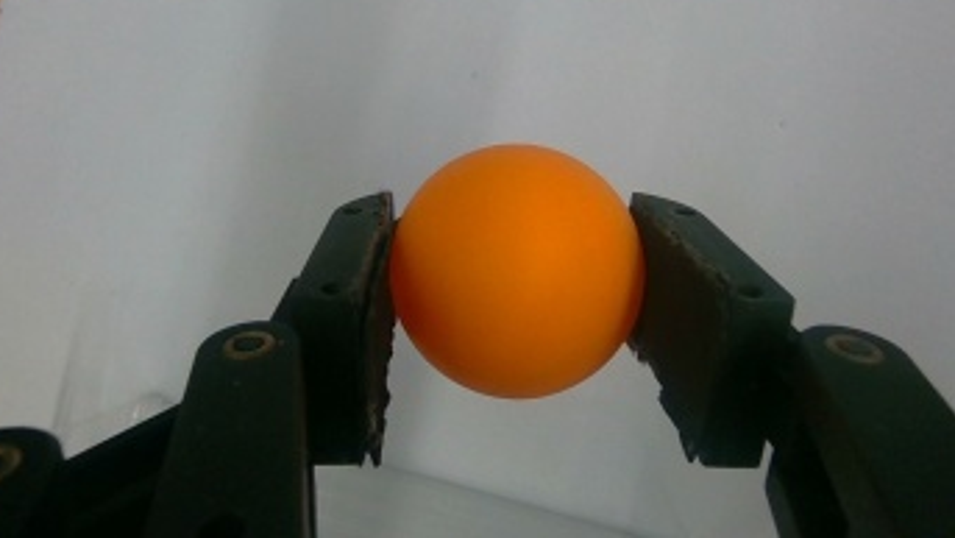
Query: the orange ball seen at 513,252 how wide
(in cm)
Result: 3.5
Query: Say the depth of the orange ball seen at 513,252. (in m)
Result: 0.077
